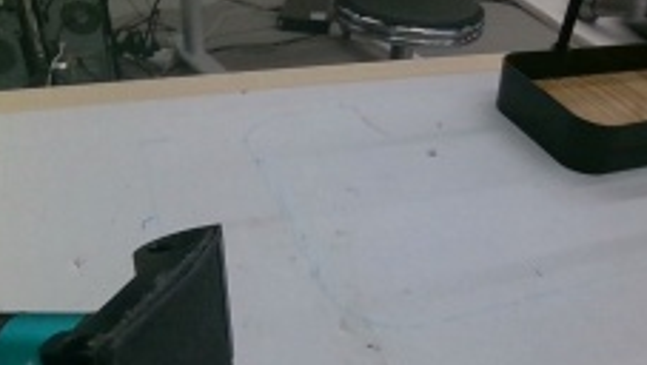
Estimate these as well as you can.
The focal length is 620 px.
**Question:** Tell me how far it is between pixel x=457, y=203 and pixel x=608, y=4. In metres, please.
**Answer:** The straight-line distance between pixel x=457, y=203 and pixel x=608, y=4 is 2.451 metres.

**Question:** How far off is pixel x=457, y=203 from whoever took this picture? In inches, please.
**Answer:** Pixel x=457, y=203 appears at a camera distance of 11.9 inches.

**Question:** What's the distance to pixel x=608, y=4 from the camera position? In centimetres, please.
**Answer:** The camera is separated from pixel x=608, y=4 by 238.9 centimetres.

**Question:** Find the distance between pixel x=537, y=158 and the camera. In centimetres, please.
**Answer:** The z-distance from the camera to pixel x=537, y=158 is 34.3 centimetres.

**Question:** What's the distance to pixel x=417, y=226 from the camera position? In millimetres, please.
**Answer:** The depth of pixel x=417, y=226 is 283 millimetres.

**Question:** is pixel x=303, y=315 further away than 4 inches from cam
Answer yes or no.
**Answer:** Yes.

